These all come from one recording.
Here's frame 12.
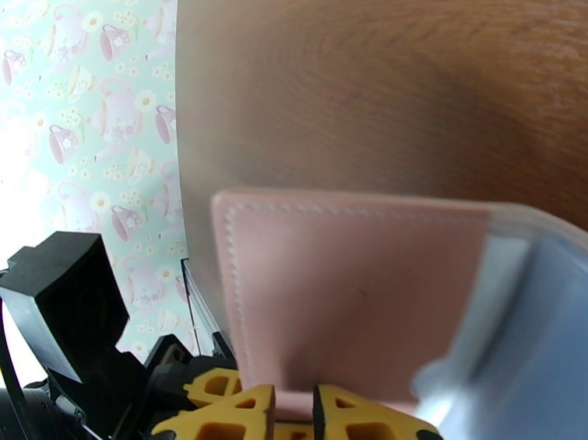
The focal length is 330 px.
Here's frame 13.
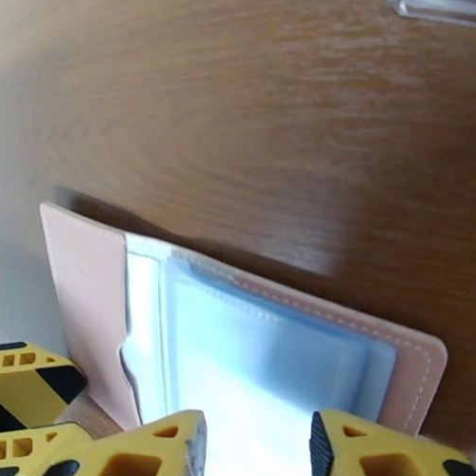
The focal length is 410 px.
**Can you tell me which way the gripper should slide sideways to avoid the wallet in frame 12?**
left

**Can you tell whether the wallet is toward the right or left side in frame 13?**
left

